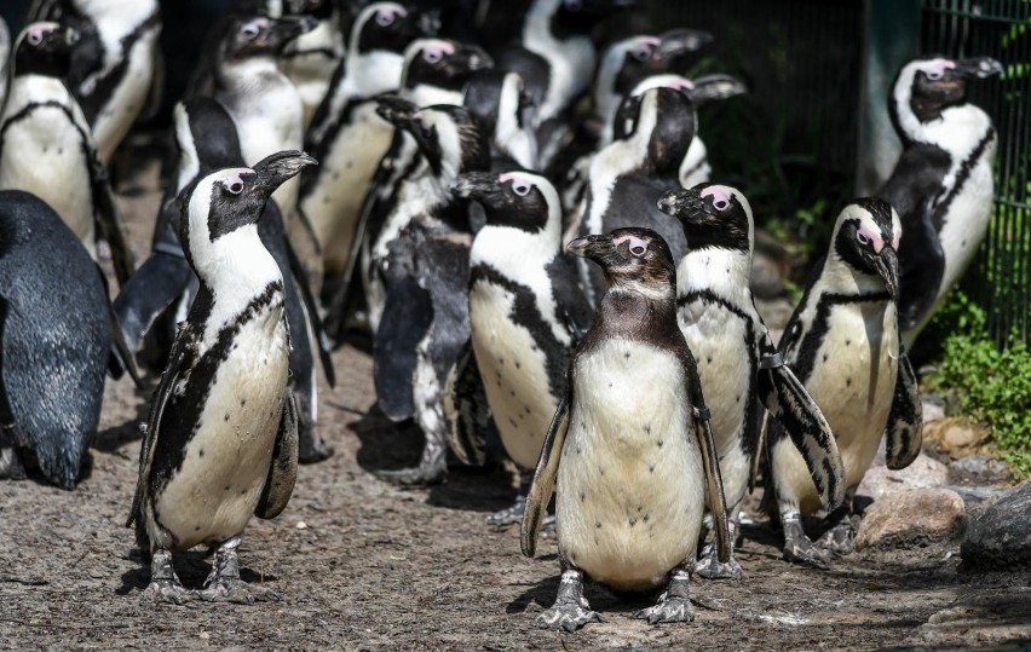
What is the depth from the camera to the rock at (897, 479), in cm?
1254.7
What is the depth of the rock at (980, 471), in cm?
1245.3
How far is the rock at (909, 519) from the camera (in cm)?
1097.7
